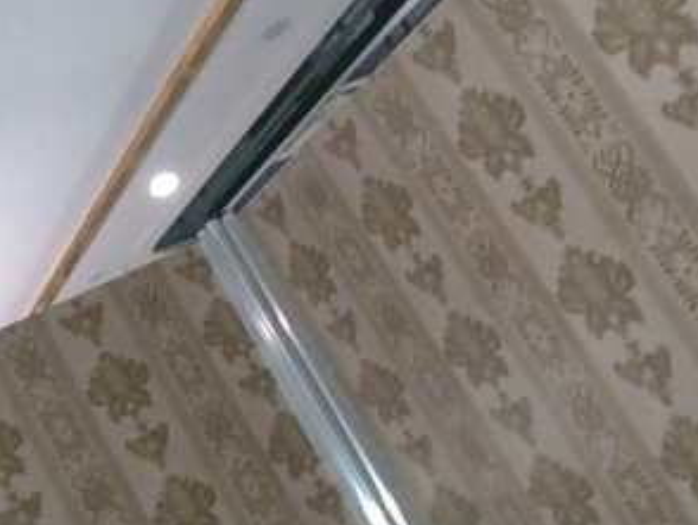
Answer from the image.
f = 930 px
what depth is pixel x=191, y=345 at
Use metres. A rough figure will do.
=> Roughly 0.93 m from the viewpoint.
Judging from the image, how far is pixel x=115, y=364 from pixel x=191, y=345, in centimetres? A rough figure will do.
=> That's roughly 8 cm.
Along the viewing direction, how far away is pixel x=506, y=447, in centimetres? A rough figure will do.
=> Approximately 81 cm.
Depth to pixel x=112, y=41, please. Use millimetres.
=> I'd say 2920 mm.
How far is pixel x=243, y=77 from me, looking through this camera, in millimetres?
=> 3917 mm.
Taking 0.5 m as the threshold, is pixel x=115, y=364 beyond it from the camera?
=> yes
